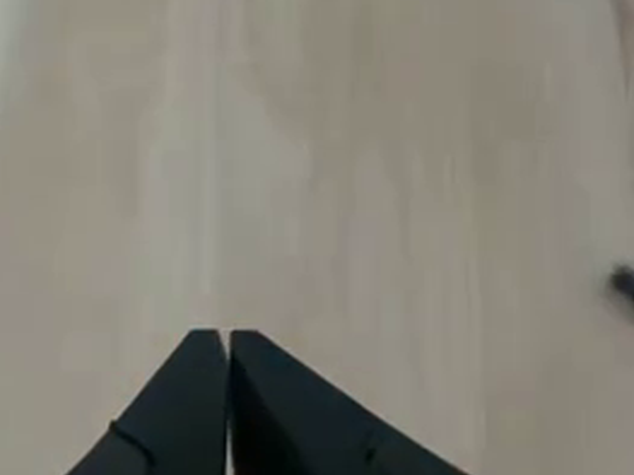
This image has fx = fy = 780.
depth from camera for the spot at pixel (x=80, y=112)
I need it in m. 0.224 meters.
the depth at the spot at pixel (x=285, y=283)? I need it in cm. 21.2 centimeters.
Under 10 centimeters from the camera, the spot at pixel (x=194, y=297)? Nope.
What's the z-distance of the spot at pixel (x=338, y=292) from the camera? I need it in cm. 21.4 centimeters.
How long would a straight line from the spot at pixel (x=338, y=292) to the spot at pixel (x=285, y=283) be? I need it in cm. 1.4 centimeters.
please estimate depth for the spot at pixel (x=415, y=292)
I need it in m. 0.217 meters.
